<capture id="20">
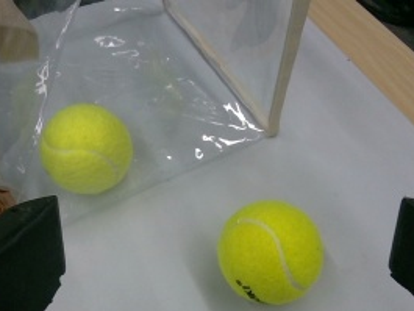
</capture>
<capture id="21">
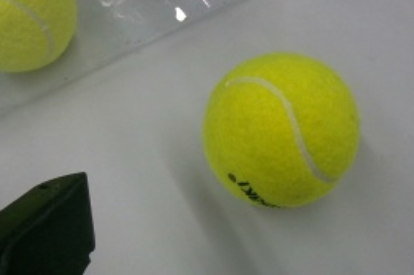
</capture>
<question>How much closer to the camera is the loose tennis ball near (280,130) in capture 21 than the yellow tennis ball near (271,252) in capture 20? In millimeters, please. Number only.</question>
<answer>73</answer>
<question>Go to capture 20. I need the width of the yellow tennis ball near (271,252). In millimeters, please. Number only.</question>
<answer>64</answer>
